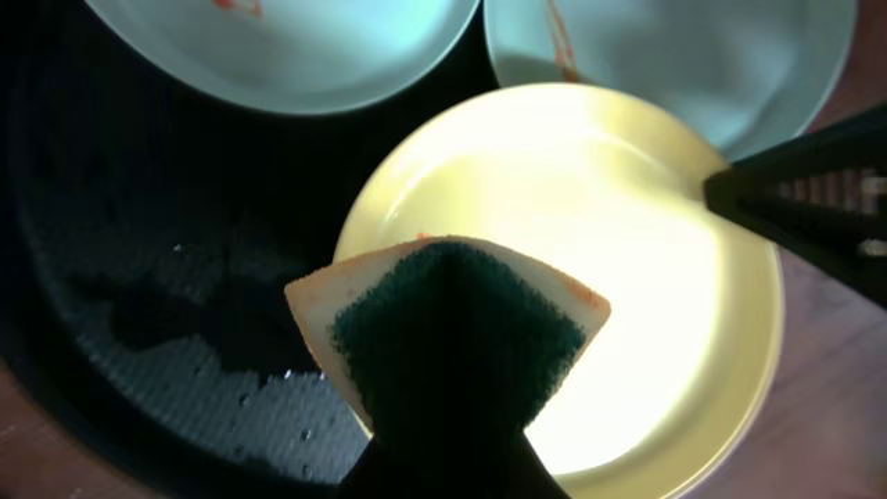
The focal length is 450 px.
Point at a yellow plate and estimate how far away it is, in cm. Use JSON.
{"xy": [556, 171], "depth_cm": 19.6}
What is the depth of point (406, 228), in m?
0.193
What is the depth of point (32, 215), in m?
0.189
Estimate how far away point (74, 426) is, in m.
0.193
